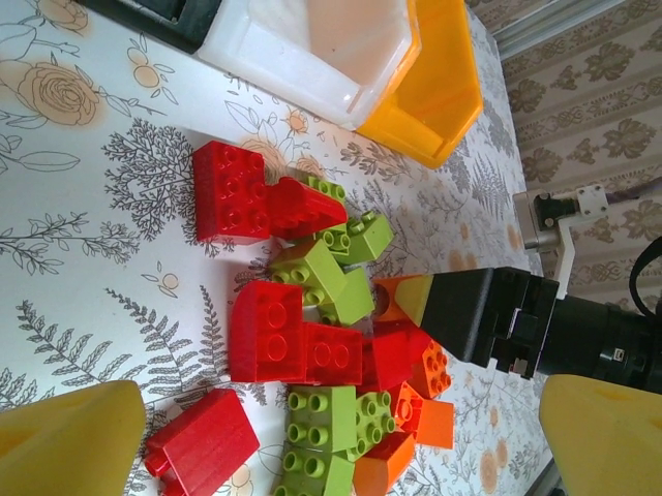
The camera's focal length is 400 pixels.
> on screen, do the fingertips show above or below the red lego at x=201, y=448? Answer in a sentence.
The fingertips appear above the red lego at x=201, y=448 in the picture.
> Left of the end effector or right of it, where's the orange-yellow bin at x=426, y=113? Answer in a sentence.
With the gripper as reference, the orange-yellow bin at x=426, y=113 sits to the right.
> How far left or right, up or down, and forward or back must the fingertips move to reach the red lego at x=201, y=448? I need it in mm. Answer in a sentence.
In the end effector's own frame, reaching the red lego at x=201, y=448 takes a move of 57 millimetres to the left, 75 millimetres down and 43 millimetres forward.
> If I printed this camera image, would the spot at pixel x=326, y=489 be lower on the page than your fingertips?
Yes.
